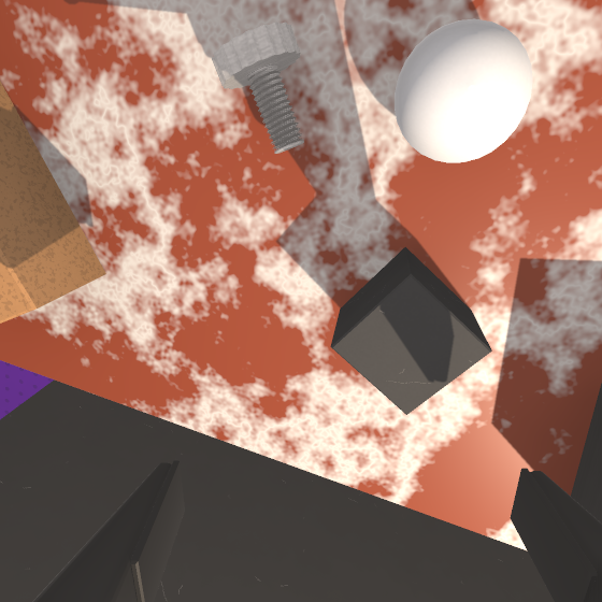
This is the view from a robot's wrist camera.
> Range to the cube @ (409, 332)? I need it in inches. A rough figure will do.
5 inches.
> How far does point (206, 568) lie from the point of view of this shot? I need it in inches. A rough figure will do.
20 inches.
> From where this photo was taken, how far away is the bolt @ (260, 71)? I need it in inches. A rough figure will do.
5 inches.
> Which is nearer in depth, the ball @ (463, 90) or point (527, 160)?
The ball @ (463, 90).
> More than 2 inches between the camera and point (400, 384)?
Yes.
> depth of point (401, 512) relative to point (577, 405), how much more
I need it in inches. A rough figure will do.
20 inches.
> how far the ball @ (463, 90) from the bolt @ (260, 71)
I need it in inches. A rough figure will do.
2 inches.
